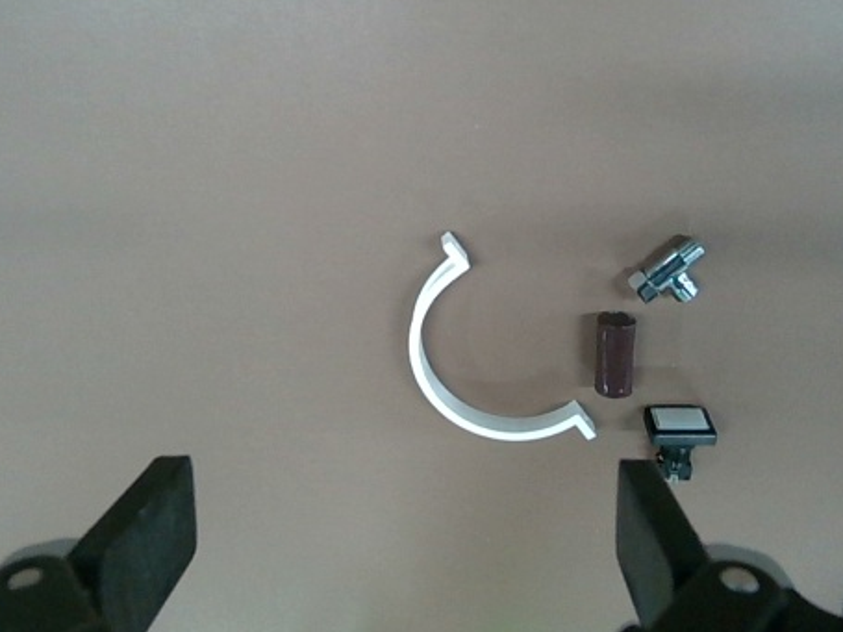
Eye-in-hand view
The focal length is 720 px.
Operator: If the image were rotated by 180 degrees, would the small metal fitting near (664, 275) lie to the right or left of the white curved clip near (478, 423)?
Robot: Left
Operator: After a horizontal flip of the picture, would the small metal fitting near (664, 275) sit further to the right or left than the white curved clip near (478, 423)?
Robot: Left
